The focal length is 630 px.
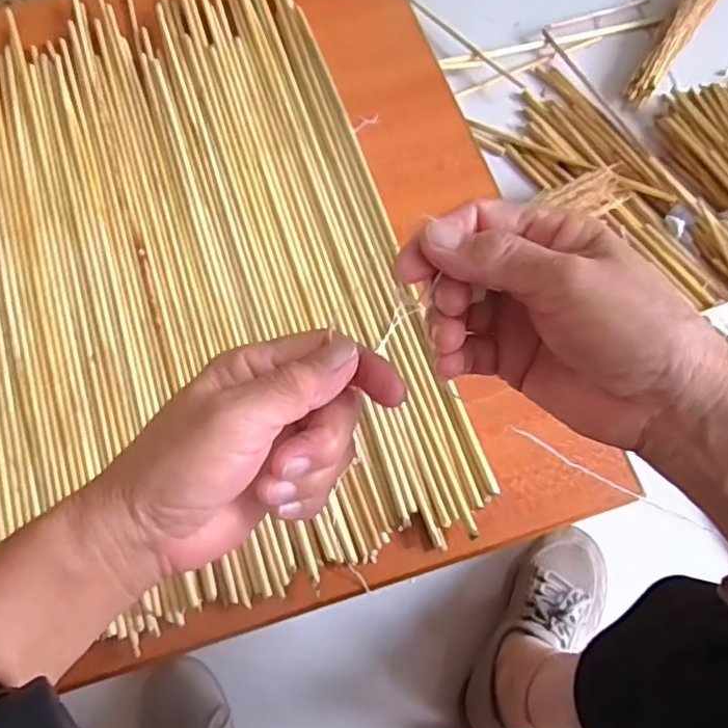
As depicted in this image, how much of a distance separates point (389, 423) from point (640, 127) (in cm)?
70.4

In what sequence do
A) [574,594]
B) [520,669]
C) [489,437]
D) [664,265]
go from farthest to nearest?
[664,265]
[574,594]
[520,669]
[489,437]

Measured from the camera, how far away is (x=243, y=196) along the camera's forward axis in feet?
1.95

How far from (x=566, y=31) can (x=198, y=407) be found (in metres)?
0.99

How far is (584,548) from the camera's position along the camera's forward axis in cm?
69.6

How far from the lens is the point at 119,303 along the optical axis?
55.6cm

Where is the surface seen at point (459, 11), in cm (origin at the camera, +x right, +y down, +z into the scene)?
(14.6, -54.9, 100.9)

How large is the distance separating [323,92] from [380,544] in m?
0.44

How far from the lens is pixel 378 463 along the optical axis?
0.50 m

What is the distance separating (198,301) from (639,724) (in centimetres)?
45.0

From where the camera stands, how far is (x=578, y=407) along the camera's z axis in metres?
0.26

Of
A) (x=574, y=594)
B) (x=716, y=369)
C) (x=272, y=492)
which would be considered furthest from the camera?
(x=574, y=594)

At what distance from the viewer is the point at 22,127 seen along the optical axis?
624 mm

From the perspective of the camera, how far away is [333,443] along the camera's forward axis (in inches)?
10.54

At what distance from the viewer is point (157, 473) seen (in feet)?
0.80

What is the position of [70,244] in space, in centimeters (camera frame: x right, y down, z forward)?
(-27.7, -11.1, 57.8)

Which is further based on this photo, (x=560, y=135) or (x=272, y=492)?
(x=560, y=135)

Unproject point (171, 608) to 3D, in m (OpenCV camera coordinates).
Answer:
(-0.147, 0.186, 0.463)

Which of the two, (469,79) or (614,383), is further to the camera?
(469,79)

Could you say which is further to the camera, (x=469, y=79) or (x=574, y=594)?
(x=469, y=79)

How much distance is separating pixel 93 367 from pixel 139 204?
6.58 inches

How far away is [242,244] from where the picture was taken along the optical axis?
577mm

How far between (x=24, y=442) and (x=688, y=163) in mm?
899
